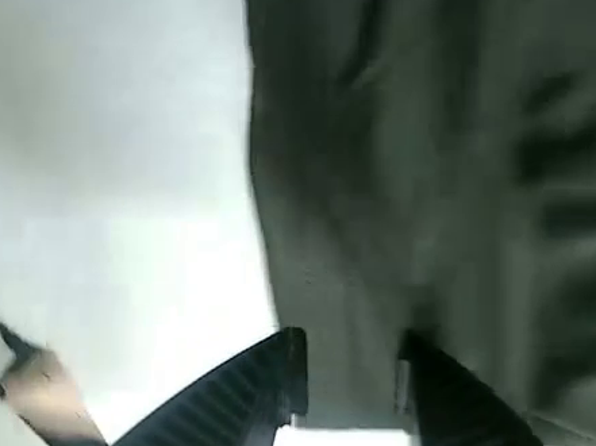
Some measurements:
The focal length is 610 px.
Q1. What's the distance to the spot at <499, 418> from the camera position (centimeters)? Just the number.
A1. 9.9

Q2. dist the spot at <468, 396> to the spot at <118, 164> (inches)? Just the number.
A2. 3.7

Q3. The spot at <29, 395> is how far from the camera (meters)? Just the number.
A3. 0.186

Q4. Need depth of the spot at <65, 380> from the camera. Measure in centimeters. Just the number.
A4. 18.0

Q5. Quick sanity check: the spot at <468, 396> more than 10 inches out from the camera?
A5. No

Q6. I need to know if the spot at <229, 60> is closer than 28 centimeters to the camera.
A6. Yes

